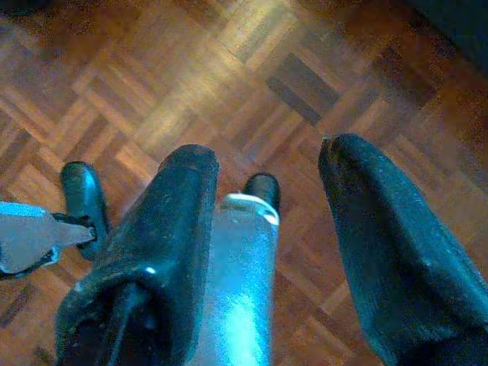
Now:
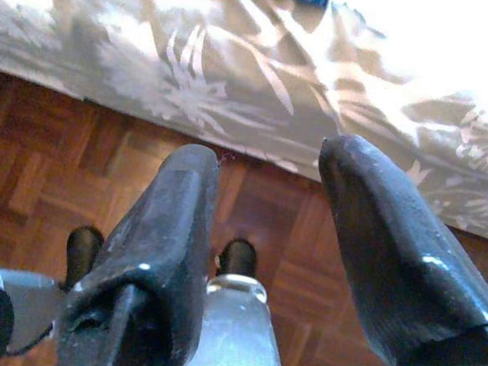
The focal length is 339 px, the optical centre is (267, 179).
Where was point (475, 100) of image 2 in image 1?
out of view
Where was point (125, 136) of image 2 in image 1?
out of view
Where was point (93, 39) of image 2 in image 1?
out of view
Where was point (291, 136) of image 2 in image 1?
out of view
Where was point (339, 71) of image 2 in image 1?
out of view
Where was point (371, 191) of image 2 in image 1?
on the gripper
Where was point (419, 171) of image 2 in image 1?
out of view
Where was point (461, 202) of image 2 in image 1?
out of view
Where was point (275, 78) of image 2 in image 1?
out of view
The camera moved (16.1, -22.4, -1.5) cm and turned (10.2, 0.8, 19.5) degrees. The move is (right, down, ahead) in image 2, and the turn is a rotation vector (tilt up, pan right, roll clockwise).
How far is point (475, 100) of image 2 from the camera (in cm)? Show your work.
Same point in image 1: out of view, so can't triangulate
Estimated depth: about 26.8 cm
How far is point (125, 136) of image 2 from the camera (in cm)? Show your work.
Same point in image 1: out of view, so can't triangulate
Estimated depth: about 67.6 cm
